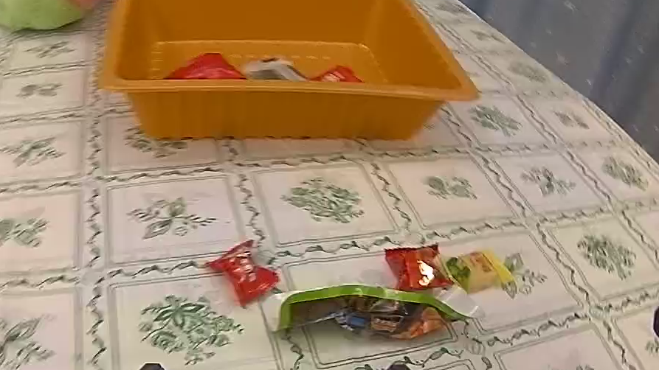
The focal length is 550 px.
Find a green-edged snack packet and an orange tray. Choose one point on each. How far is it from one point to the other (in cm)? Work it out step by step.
Green-edged snack packet: at (368, 309), depth ≈ 27.3 cm
Orange tray: at (315, 23), depth ≈ 50.8 cm
Difference across the image ≈ 24.7 cm
Depth difference = 50.8 - 27.3 = 23.5 cm
Straight-line distance = √(difference across the image² + depth difference²) = √(24.7² + 23.5²) = 34.1 cm
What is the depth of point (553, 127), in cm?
47.2
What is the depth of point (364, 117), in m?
0.393
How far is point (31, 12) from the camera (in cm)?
47.9
